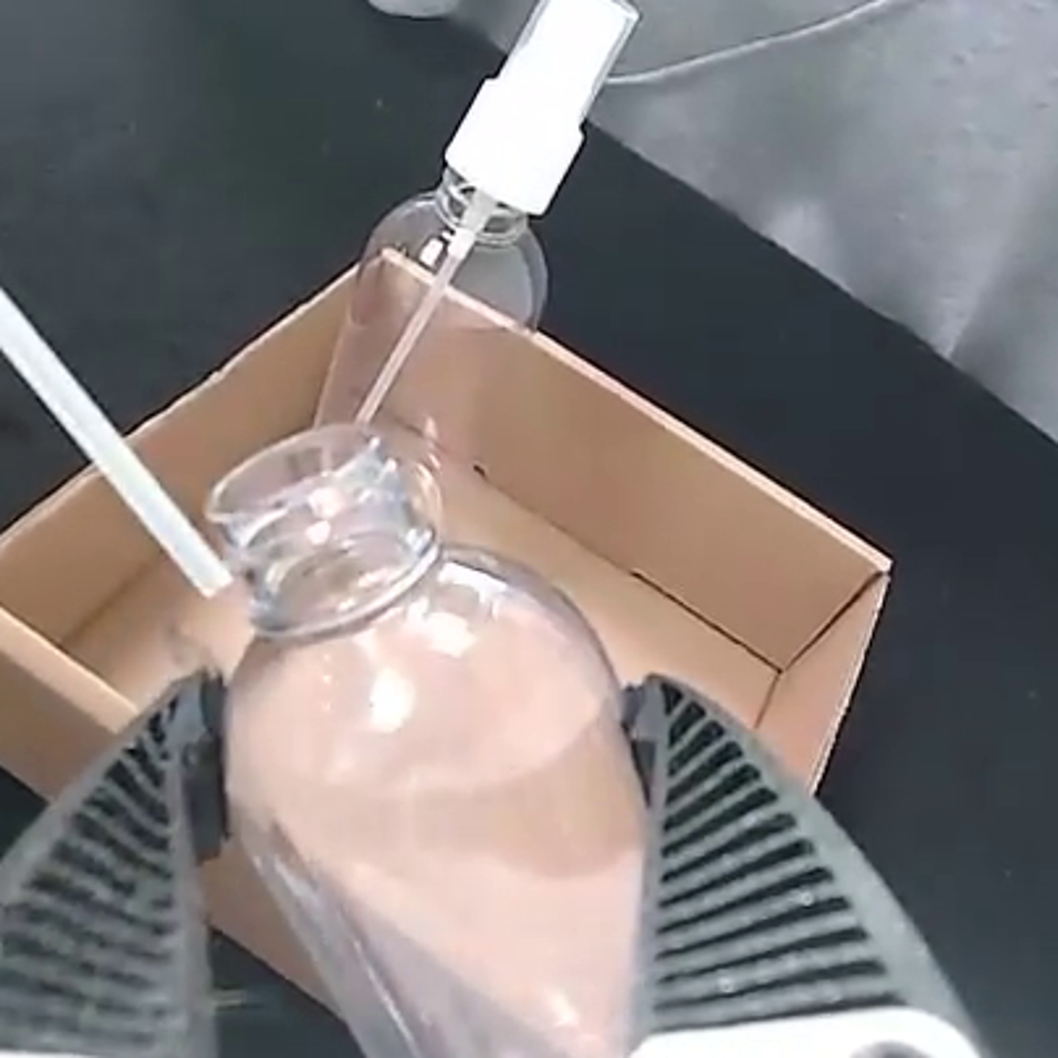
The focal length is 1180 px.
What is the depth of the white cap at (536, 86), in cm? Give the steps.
True size ≈ 1.9 cm
Edges: (503, 68), (586, 112)
Apparent size = sqrt((586 - 503)^2 + (112 - 68)^2) = 94 px
Depth = focal length * true size / apparent size = 1180 * 1.9 / 94 = 23.9 cm
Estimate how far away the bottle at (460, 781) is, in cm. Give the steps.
True size ≈ 4.2 cm
Edges: (232, 799), (631, 769)
Apparent size = sqrt((631 - 232)^2 + (799 - 769)^2) = 400 px
Depth = focal length * true size / apparent size = 1180 * 4.2 / 400 = 12.4 cm
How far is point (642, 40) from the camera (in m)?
0.417
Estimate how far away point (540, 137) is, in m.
0.226
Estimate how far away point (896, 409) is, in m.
0.399
